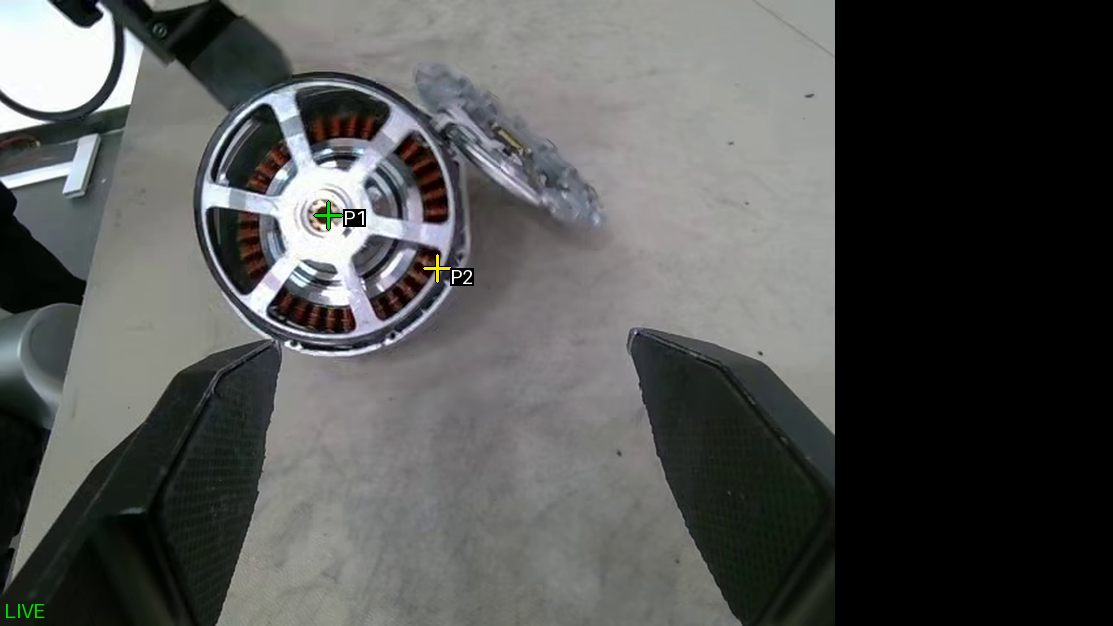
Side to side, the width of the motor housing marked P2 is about 3.2in.
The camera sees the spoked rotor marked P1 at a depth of 6.1in.
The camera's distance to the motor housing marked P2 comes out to 6.1in.
